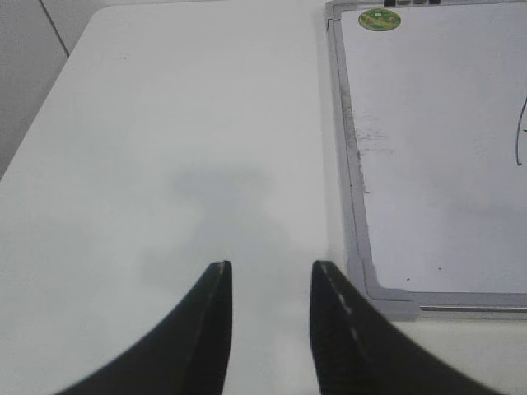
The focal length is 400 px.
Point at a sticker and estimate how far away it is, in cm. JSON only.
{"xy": [379, 18], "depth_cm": 55.3}
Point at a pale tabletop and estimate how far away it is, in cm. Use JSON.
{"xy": [165, 123], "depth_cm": 47.0}
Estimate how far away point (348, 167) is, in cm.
39.9
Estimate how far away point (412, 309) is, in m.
0.307
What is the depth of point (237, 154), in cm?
43.2
